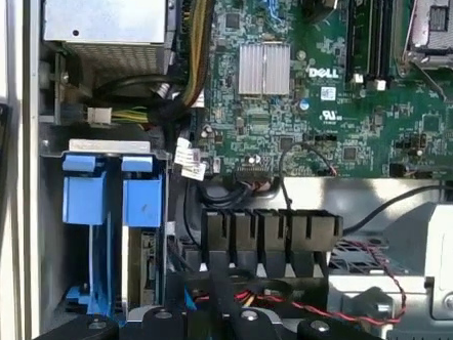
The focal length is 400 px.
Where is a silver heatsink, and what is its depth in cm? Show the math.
Pixel: (264, 64)
Opposite edges: (264, 43), (264, 94)
Apparent size = 94 - 43 = 51 px
Physical size: about 4.4 cm
Depth = focal length * physical size / apparent size = 400 * 4.4 / 51 = 34.5 cm
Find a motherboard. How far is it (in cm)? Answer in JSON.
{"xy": [354, 13], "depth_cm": 34.8}
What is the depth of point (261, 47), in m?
0.349
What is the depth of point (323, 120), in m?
0.362
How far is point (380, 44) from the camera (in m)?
0.352
